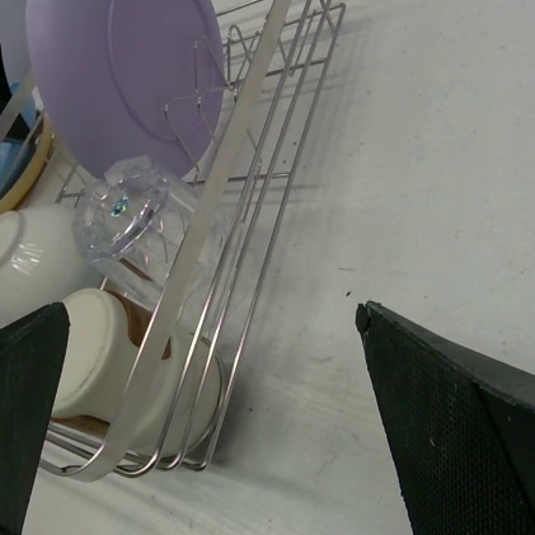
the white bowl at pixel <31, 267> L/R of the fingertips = left
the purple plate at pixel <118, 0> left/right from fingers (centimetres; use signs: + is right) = -5.9
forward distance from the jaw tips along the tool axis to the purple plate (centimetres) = 22.8
